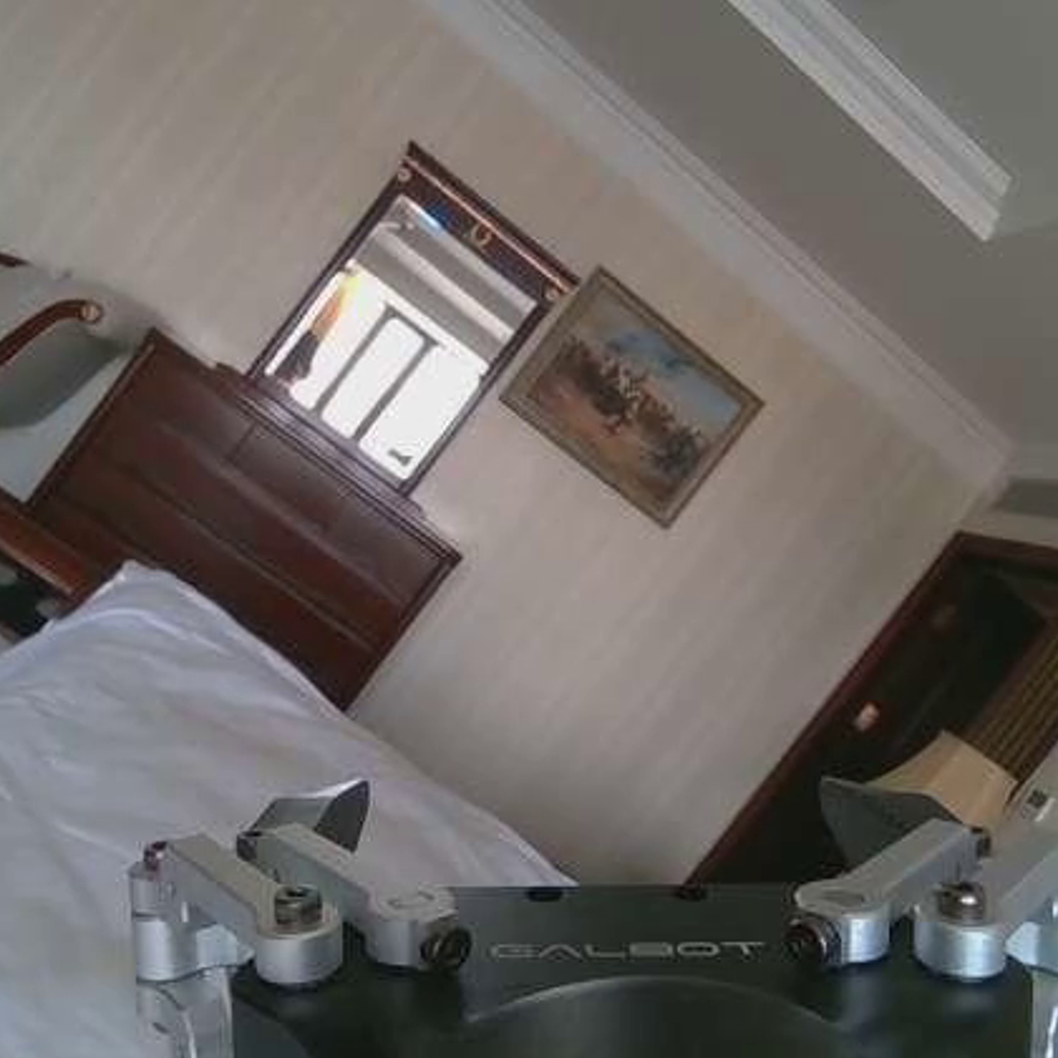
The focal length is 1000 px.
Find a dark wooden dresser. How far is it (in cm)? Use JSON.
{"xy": [195, 477], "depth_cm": 298.1}
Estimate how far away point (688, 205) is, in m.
3.536
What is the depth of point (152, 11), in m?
3.184
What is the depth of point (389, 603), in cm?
313.0
